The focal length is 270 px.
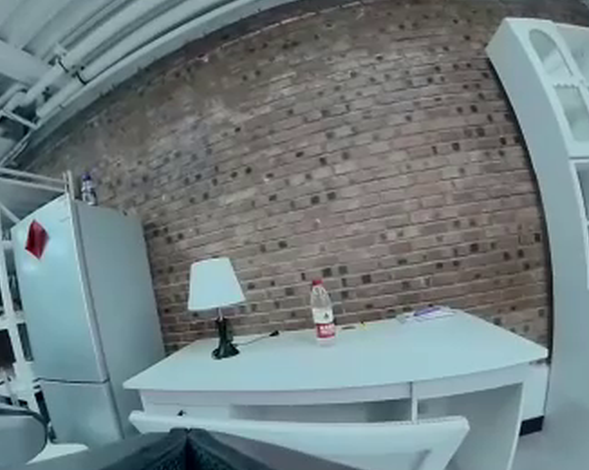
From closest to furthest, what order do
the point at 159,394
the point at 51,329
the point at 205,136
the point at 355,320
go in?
the point at 159,394 < the point at 51,329 < the point at 355,320 < the point at 205,136

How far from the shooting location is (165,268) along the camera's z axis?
1430 millimetres

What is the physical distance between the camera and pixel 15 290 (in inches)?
50.55

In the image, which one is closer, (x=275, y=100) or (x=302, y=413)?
(x=302, y=413)

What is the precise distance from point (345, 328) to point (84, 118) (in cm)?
219.2

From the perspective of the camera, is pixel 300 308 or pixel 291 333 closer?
pixel 291 333

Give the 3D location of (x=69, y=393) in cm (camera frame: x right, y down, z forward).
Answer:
(-97.4, 70.0, 79.1)

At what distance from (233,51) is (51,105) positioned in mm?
1269

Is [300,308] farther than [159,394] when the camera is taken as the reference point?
Yes

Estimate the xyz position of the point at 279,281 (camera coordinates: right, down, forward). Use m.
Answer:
(-0.070, 0.226, 1.367)

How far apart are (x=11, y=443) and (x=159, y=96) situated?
1905mm

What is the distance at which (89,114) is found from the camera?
1592mm

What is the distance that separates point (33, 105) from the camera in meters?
1.323

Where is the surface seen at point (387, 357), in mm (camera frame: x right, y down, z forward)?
(280, 327, 755)

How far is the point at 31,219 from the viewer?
875 millimetres

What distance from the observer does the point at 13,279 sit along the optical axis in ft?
4.264

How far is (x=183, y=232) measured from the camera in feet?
4.718

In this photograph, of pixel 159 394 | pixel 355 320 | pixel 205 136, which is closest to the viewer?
pixel 159 394

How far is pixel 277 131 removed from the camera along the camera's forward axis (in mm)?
1438

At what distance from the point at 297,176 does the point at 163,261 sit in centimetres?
86.5

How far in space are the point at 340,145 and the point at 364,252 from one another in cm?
51.6

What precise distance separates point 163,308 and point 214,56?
154.8cm

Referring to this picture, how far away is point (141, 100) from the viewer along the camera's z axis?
5.087ft
